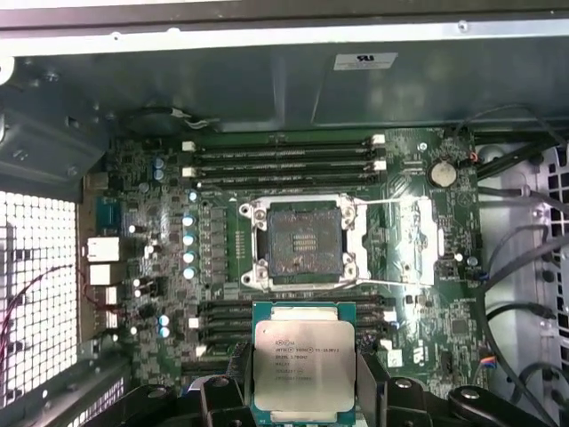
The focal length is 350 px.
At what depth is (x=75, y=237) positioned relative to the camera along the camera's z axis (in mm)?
247

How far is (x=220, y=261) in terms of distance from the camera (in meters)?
0.278

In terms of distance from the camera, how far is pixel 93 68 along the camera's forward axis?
168 millimetres

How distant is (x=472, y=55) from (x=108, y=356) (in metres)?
0.309

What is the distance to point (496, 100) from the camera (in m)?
0.238

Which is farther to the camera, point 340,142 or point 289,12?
point 340,142

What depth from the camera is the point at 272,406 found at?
0.486 ft

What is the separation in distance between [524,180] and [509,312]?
115 mm

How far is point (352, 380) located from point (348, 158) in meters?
0.181

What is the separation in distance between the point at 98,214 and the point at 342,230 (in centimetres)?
19.2

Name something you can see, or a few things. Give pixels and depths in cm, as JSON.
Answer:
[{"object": "cpu", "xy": [305, 369], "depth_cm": 14.8}, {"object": "motherboard", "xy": [445, 328], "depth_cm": 28.1}]

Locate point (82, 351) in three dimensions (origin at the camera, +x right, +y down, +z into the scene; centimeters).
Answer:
(-14.3, 9.5, 24.7)

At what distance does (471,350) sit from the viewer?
0.918 feet

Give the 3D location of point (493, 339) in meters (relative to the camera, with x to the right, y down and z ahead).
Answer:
(0.164, 0.094, 0.272)

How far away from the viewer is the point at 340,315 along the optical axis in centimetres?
15.5

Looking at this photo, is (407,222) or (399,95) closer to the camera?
(399,95)

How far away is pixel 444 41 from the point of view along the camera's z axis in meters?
0.141
